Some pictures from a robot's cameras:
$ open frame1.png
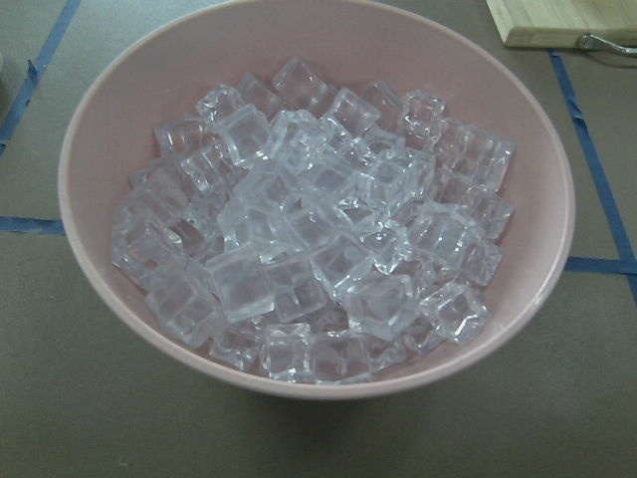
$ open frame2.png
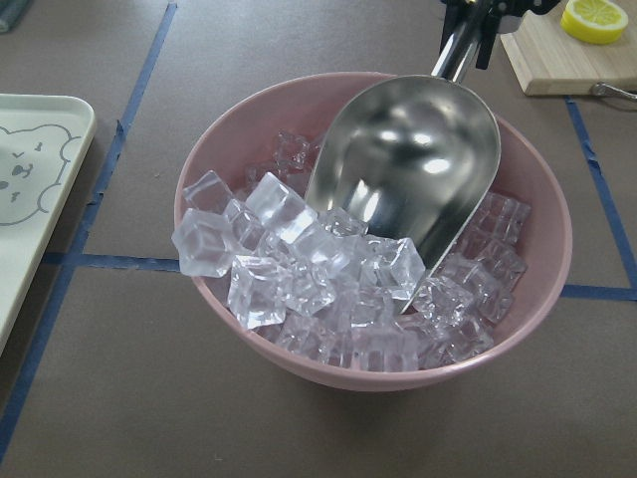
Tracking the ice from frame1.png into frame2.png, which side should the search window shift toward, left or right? left
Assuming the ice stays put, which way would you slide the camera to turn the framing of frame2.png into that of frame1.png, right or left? left
